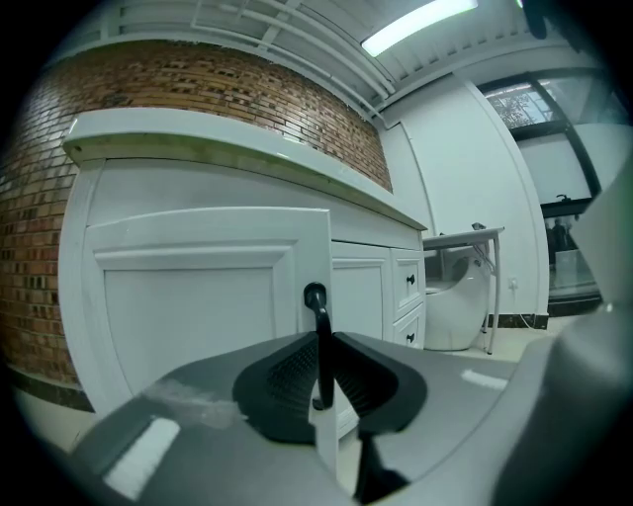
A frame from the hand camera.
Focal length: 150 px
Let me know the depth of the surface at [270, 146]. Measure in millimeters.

About 179 mm from the camera.

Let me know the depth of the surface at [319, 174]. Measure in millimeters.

About 238 mm from the camera.

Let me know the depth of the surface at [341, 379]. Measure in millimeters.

About 90 mm from the camera.

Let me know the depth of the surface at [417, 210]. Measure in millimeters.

About 1328 mm from the camera.

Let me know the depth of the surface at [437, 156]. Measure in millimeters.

About 1117 mm from the camera.

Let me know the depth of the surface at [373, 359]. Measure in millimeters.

About 65 mm from the camera.

